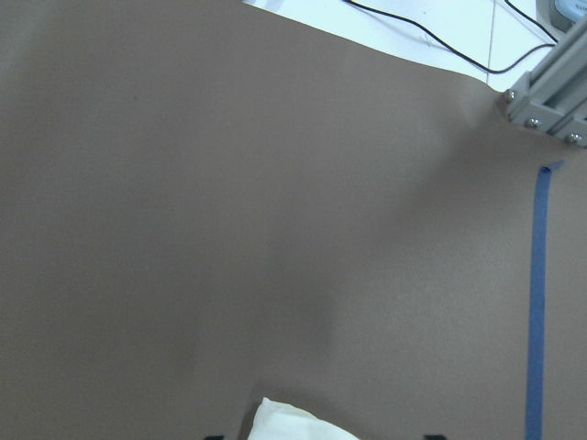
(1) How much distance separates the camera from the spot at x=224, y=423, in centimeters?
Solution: 20.4 centimeters.
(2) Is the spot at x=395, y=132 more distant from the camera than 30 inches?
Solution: No.
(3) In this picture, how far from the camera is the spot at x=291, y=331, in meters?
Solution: 0.227 meters.
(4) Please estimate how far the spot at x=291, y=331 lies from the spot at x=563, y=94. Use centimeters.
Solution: 23.9 centimeters.
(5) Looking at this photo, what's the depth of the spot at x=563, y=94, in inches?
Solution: 11.2 inches.
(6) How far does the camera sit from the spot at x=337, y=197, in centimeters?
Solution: 26.7 centimeters.
